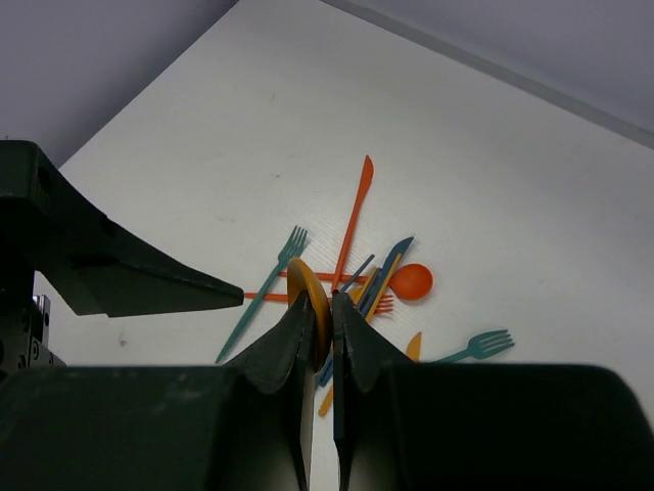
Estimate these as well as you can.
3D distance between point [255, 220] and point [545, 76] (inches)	17
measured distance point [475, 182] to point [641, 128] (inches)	8
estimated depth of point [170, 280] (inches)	7
